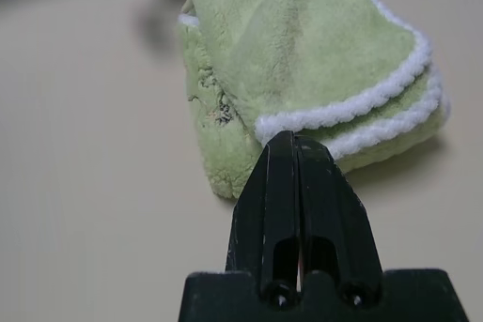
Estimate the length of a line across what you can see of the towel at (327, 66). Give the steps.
Actual span ≈ 13.9 cm
Edge pixels: (188, 98), (430, 44)
Apparent span = √((430 - 188)² + (98 - 44)²) = 248 px
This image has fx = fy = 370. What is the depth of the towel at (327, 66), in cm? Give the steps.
Distance from the camera = focal length × actual span / apparent span = 370 × 13.9 / 248 = 20.7 cm
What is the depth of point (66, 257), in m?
0.168
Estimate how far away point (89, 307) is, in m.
0.154
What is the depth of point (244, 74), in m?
0.193
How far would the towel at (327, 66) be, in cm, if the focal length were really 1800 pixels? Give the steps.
Distance from the camera = focal length × actual span / apparent span = 1800 × 13.9 / 248 = 100.9 cm
